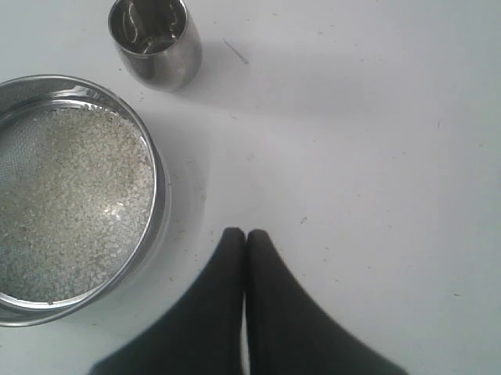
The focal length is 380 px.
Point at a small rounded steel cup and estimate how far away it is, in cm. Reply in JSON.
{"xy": [155, 39], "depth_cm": 40.9}
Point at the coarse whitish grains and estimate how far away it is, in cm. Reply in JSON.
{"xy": [63, 203], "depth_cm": 38.7}
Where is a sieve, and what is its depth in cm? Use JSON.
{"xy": [160, 195], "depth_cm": 36.4}
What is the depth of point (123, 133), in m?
0.405
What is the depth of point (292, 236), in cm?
36.7
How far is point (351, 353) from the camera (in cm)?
6.2
